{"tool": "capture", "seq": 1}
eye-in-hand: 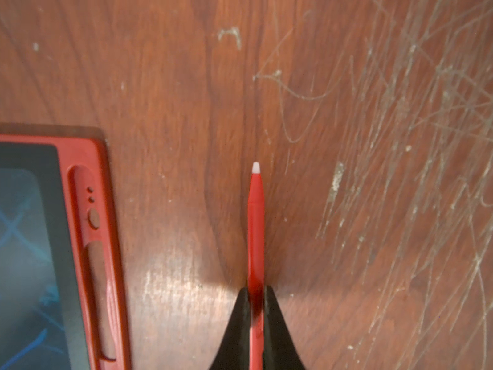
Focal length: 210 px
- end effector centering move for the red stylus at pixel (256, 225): Left by 0 cm, up by 4 cm.
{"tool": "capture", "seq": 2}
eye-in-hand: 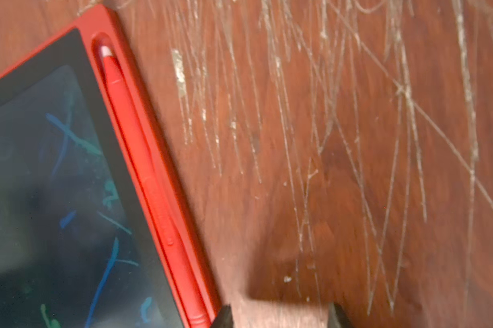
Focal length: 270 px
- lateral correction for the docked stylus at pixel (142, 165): Left by 6 cm.
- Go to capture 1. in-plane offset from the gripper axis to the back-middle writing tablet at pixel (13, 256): Left by 10 cm, up by 2 cm.
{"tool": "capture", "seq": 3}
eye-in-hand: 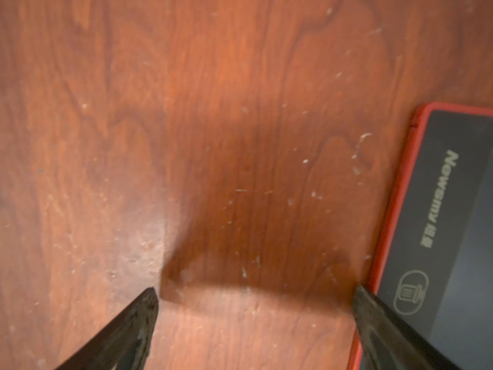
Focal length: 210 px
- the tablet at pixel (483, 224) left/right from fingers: Right by 9 cm.
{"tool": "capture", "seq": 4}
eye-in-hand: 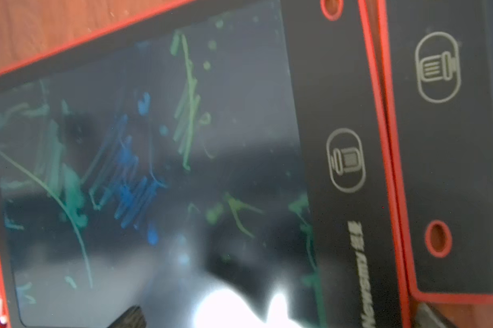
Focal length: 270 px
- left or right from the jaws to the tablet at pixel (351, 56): Right.
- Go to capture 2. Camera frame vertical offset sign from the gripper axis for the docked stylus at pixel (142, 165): Up.
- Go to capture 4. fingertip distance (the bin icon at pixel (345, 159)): 6 cm.
